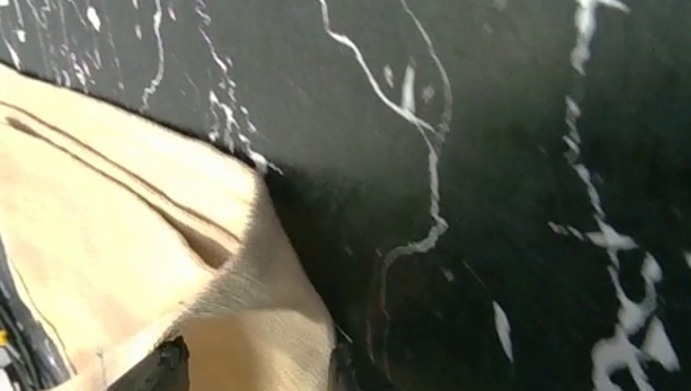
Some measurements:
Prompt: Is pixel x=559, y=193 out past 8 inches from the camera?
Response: No.

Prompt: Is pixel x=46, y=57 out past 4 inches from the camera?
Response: Yes.

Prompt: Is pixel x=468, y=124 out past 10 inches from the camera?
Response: No.

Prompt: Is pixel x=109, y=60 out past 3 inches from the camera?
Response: Yes.

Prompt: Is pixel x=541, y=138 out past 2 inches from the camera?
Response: Yes.

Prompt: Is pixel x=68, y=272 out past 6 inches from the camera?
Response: Yes.

